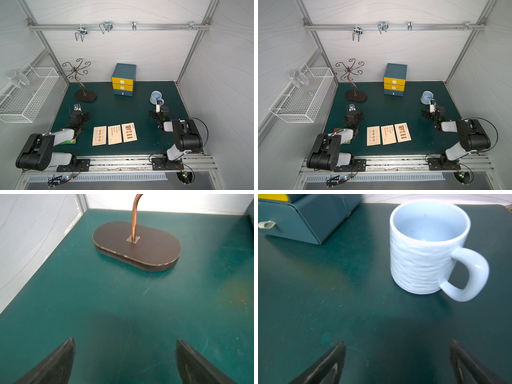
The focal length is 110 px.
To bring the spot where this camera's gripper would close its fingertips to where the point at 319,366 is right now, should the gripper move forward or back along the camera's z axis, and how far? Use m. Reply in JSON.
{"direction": "back", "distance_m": 0.025}

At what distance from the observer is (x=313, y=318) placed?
17.3cm

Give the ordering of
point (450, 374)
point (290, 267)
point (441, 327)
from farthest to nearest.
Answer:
point (290, 267) > point (441, 327) > point (450, 374)

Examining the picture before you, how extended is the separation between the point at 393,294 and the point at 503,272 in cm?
20.4

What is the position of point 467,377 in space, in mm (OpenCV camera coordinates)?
(61, 62, 74)

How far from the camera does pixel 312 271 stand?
22.4 centimetres

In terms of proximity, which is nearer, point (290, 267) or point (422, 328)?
point (422, 328)

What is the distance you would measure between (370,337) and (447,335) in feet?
0.342

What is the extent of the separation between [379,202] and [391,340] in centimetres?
39.6

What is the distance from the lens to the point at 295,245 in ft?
0.895

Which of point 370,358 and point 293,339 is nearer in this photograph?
point 370,358

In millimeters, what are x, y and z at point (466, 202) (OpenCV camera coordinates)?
(259, -255, 310)

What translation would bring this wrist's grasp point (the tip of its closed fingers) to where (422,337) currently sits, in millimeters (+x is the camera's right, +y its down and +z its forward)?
(41, 12, 45)

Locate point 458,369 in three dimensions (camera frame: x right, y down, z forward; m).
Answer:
(0.058, 0.059, 0.079)

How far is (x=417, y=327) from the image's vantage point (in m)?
0.148

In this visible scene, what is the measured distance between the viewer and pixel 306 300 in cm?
19.1

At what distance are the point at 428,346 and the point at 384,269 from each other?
141 millimetres

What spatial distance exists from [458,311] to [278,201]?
0.341 meters

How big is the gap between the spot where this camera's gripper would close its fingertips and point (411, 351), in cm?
5.2

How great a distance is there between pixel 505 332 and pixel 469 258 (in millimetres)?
119

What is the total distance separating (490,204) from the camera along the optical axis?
0.978ft

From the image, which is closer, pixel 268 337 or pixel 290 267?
pixel 268 337

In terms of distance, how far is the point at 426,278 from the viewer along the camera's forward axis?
5.47 inches

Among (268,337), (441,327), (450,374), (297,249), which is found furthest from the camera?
(297,249)

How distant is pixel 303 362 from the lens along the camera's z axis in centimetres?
14.5

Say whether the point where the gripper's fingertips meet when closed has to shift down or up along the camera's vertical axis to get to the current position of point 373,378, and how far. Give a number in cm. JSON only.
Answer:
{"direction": "down", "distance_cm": 4.7}

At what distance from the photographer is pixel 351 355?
0.464 feet
